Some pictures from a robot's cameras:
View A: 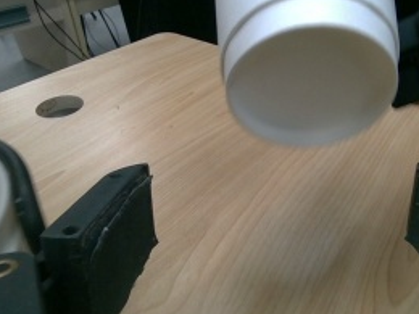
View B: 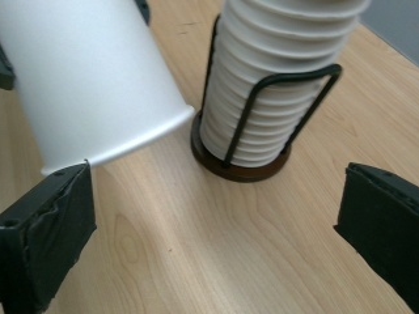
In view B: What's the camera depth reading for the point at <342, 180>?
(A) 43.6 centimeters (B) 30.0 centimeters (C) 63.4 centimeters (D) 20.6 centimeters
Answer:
B
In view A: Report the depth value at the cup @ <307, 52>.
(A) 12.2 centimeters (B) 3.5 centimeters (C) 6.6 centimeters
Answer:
A
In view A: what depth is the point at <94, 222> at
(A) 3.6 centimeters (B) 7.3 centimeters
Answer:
B
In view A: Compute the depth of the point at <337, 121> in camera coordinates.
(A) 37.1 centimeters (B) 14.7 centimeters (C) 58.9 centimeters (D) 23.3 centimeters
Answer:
B
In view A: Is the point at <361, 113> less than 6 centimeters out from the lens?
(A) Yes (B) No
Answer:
B
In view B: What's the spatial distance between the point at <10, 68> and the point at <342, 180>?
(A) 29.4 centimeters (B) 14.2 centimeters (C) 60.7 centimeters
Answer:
A
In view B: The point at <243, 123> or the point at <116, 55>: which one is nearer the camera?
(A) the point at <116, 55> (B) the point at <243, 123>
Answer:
A
